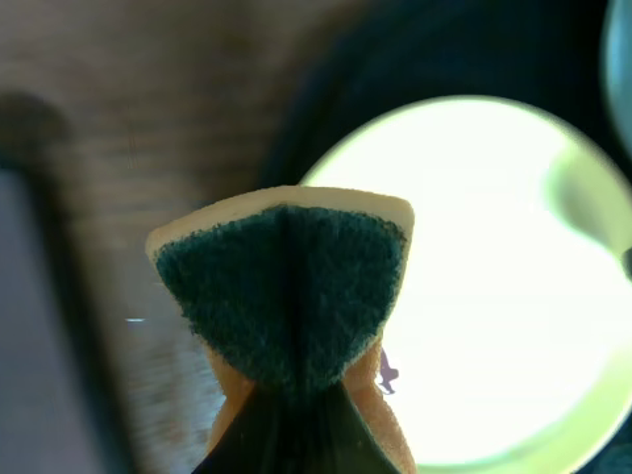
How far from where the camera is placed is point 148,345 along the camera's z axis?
7.85 inches

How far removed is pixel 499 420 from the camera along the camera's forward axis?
0.22 m

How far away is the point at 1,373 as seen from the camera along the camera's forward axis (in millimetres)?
190

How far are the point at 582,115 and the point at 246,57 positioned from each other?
0.17 meters

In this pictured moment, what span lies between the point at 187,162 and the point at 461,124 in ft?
0.43

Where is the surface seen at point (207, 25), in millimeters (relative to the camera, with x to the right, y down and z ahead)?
(-50, -97, 195)

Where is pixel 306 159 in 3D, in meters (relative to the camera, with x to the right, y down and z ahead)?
(-0.005, -0.036, 0.202)

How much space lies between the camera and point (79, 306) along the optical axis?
0.19 metres

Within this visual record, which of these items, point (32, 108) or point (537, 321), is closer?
point (32, 108)

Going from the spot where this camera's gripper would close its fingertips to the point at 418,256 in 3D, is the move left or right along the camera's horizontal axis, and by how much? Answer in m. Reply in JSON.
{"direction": "right", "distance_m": 0.053}

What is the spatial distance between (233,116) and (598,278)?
0.20 m

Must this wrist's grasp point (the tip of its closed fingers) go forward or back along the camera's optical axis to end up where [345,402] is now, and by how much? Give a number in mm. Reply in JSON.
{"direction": "back", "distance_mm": 20}

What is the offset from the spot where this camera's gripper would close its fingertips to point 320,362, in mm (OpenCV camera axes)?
(5, -10, -14)

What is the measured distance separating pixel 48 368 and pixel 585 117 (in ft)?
0.93

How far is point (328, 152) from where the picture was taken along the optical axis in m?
0.20

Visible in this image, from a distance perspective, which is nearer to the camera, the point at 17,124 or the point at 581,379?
the point at 17,124

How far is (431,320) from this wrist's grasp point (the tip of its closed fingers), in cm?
13.0

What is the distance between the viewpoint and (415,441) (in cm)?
21.3

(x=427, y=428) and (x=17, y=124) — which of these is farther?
(x=427, y=428)

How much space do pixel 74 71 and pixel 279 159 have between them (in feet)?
0.33

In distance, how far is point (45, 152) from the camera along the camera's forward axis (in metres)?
0.19

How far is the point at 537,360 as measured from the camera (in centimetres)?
21.8

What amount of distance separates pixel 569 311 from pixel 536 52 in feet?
0.42

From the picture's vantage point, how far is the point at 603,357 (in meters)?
0.22

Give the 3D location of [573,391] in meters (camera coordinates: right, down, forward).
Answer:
(0.131, 0.079, 0.221)
